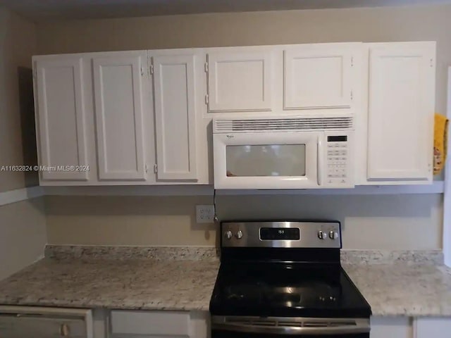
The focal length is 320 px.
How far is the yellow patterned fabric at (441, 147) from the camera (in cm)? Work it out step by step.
Endpoints: (441, 114), (438, 174)
Real span ≈ 32.3 cm
Span in the image = √((441 - 438)² + (174 - 114)²) = 60 px
Depth = focal length × real span / span in the image = 320 × 32.3 / 60 = 172.3 cm
